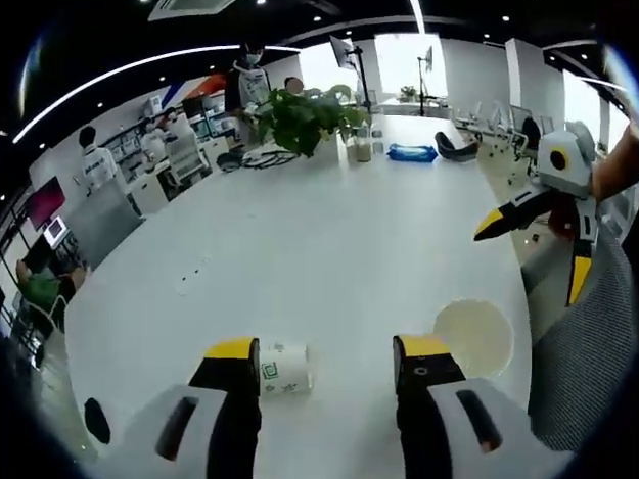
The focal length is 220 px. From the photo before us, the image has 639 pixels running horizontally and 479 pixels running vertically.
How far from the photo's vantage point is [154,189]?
2.004 m

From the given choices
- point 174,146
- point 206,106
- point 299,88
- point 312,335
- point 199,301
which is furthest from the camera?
point 206,106

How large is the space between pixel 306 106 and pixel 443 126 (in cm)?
113.2

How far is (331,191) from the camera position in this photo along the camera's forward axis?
57.3cm

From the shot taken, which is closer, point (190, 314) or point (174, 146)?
point (190, 314)

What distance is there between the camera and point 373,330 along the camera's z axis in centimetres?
25.4

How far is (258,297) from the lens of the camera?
328 mm

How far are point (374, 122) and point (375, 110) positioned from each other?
2302 millimetres

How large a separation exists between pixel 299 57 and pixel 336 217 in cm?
630.4

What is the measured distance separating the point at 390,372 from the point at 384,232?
0.262 metres

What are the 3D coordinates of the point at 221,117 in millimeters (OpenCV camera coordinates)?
(-2545, -3115, 4524)

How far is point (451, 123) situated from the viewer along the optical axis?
1284mm

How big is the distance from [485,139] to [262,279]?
493.6 centimetres

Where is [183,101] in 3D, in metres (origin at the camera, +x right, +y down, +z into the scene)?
(-2.375, -2.374, 2.626)

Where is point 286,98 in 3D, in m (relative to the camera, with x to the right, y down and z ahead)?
(-0.112, -0.471, 0.609)

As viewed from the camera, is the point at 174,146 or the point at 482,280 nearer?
the point at 482,280

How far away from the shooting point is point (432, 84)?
3552 millimetres

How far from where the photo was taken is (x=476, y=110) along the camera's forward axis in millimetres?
3181

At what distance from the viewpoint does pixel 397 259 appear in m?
0.342

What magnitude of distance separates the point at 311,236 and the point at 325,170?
1.189 ft

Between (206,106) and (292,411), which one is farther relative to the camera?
(206,106)

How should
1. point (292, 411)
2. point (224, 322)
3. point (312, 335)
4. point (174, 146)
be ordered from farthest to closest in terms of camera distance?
point (174, 146)
point (224, 322)
point (312, 335)
point (292, 411)

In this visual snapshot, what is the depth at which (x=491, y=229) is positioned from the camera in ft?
0.662
